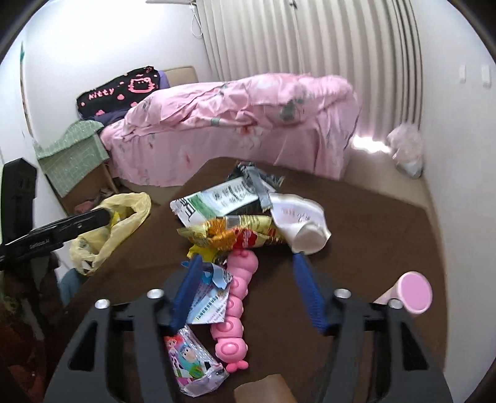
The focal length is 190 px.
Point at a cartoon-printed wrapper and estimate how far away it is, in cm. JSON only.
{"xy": [229, 232], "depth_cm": 20.7}
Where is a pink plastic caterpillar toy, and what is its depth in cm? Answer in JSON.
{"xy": [231, 349], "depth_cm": 14.3}
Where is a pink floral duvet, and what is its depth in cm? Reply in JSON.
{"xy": [297, 122], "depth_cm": 41.5}
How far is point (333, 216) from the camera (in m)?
0.31
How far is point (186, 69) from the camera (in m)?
1.99
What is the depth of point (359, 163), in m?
1.41
